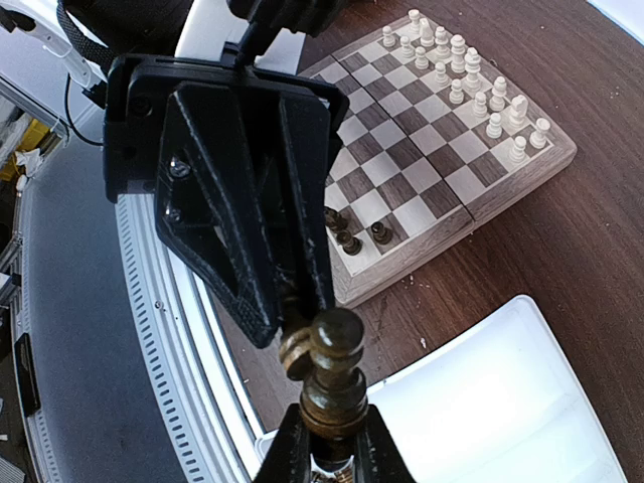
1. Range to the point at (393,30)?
Roughly 39.3 centimeters.
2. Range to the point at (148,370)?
Roughly 36.9 centimeters.
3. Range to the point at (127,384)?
Roughly 37.2 centimeters.
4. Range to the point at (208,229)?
Roughly 12.3 centimeters.
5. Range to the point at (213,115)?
Roughly 9.4 centimeters.
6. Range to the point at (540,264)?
Roughly 27.6 centimeters.
